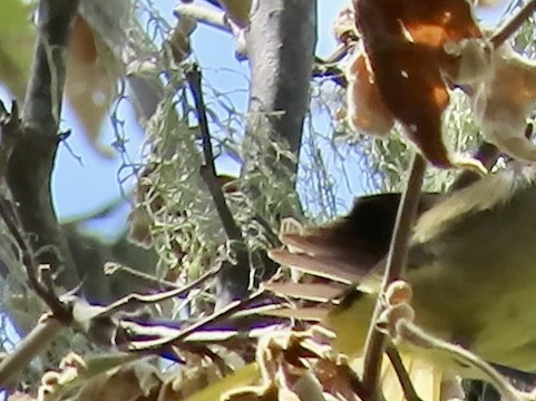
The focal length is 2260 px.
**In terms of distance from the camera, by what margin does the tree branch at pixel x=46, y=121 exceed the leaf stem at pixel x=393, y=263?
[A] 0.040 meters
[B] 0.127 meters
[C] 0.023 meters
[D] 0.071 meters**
[B] 0.127 meters

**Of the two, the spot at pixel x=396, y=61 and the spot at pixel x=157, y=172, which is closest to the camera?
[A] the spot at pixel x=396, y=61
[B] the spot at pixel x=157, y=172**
[A] the spot at pixel x=396, y=61

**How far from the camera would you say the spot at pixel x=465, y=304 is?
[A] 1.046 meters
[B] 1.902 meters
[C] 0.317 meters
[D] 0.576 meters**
[D] 0.576 meters

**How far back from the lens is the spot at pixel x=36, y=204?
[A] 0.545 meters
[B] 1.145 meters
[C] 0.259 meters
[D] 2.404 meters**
[A] 0.545 meters

